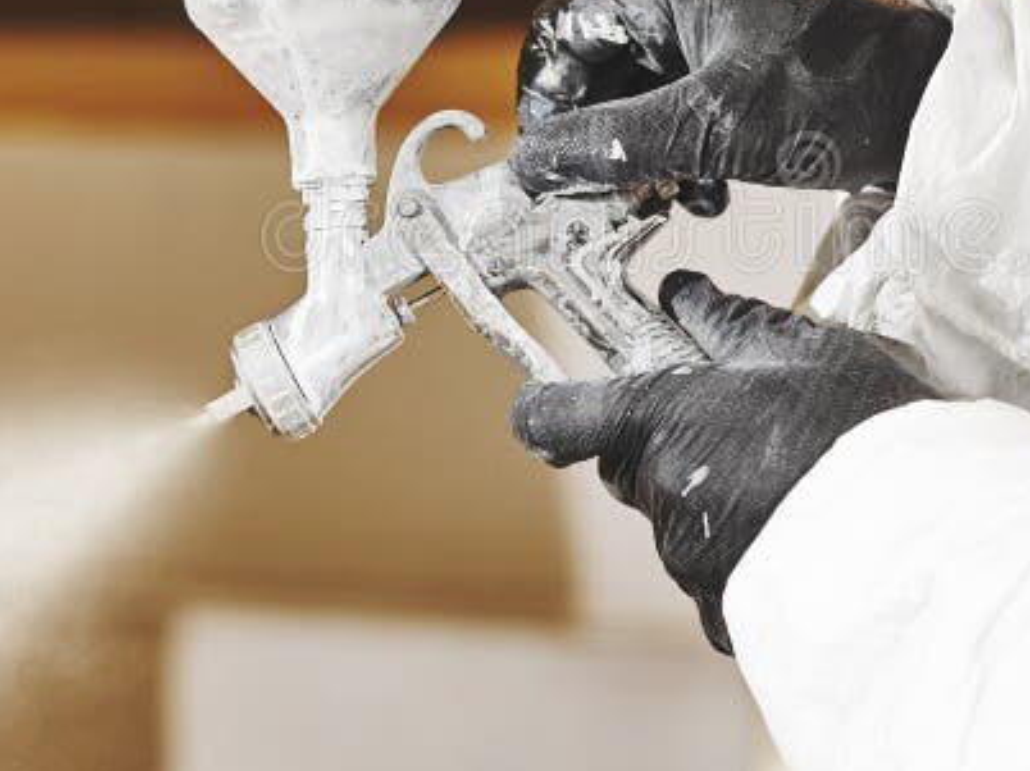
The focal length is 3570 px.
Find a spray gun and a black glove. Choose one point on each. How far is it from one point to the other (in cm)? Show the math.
Spray gun: at (362, 14), depth ≈ 100.8 cm
Black glove: at (723, 75), depth ≈ 105.1 cm
Difference across the image ≈ 10.4 cm
Depth difference = 105.1 − 100.8 = 4.3 cm
Distance = √(difference across the image² + depth difference²) = √(10.4² + 4.3²) = 11.3 cm
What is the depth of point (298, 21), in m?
1.006
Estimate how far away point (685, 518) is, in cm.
95.4
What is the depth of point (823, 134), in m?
1.074
